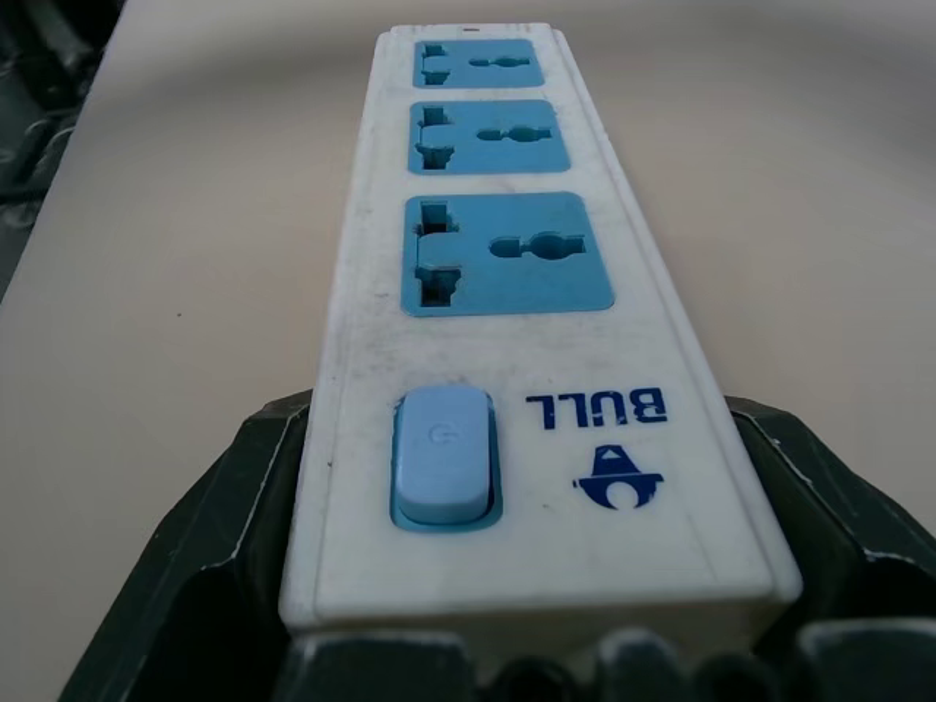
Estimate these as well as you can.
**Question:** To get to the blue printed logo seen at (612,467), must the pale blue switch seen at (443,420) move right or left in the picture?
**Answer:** right

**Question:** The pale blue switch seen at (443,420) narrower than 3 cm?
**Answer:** yes

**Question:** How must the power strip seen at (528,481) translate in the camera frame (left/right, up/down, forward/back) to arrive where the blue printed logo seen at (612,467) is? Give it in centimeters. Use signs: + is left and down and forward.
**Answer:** [-1, 0, 0]

